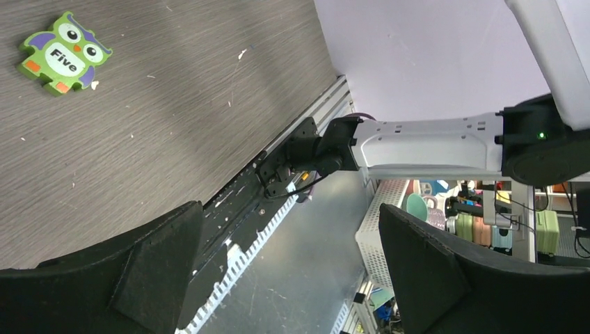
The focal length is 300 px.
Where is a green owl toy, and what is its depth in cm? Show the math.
Position in the image: (66, 52)
Opposite edges: (42, 79), (87, 29)
Size in pixels = sqrt((87 - 42)^2 + (79 - 29)^2) = 67 px
Physical size ≈ 6.4 cm
Depth = focal length * physical size / size in pixels = 300 * 6.4 / 67 = 28.7 cm
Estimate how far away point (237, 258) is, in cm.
46.9
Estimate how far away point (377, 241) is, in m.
0.780
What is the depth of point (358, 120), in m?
0.492
